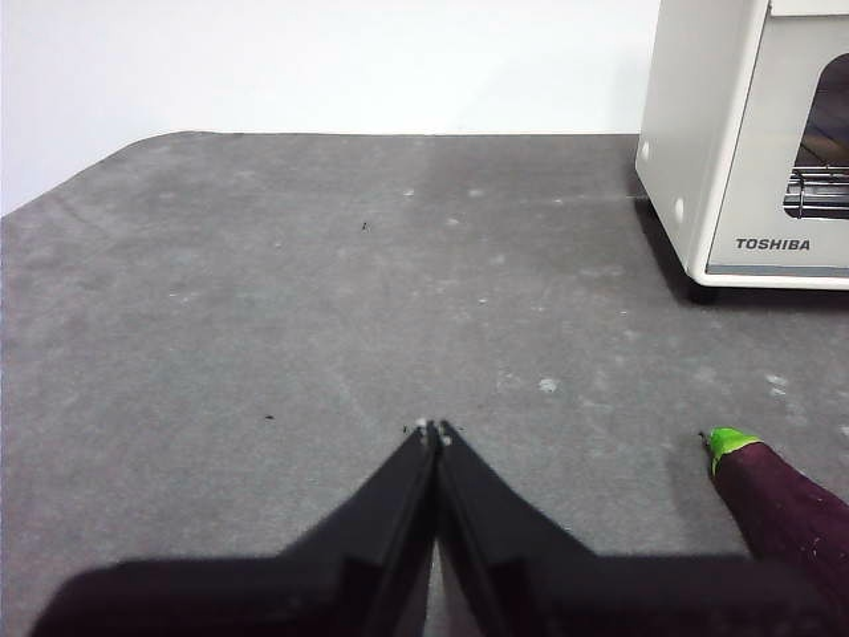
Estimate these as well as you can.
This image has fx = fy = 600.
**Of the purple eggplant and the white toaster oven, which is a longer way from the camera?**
The white toaster oven is deeper.

